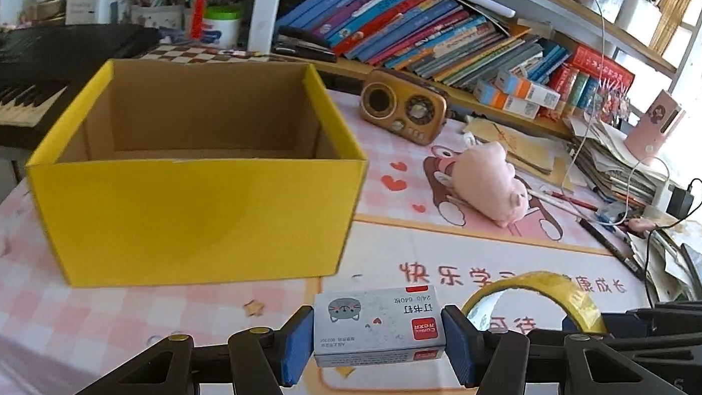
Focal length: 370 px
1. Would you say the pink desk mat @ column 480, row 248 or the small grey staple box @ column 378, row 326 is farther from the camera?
The pink desk mat
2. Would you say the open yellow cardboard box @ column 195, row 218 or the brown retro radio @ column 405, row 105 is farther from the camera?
The brown retro radio
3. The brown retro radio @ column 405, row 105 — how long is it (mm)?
139 millimeters
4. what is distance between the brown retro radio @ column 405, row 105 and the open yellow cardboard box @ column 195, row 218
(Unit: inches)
15.7 inches
